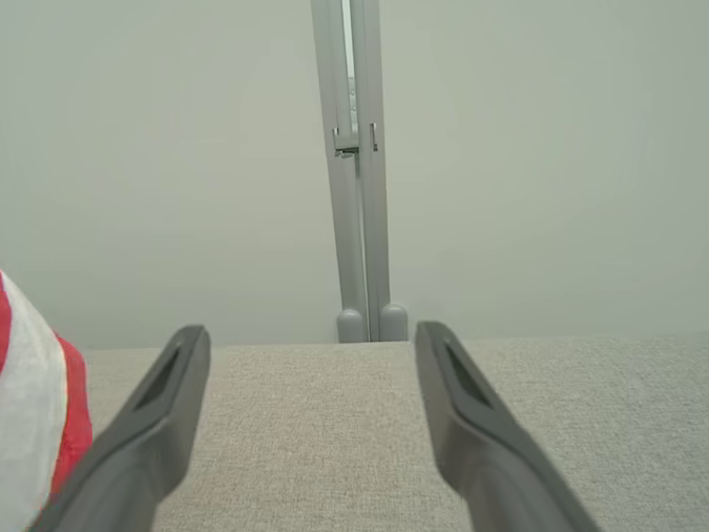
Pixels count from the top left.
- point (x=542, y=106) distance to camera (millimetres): 622
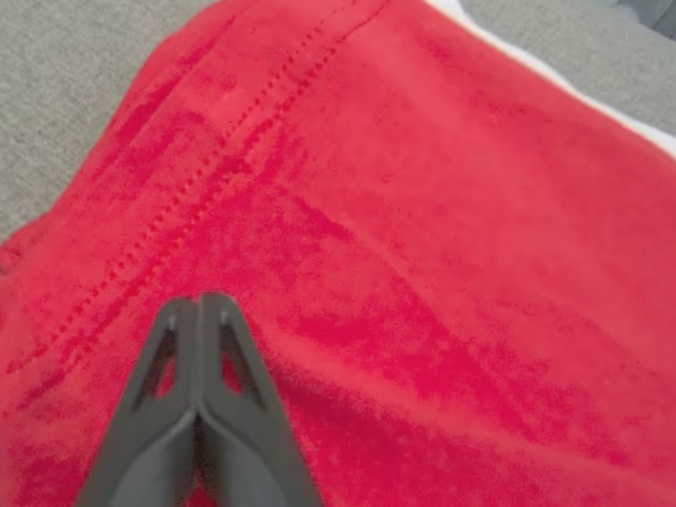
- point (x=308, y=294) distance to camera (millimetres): 111
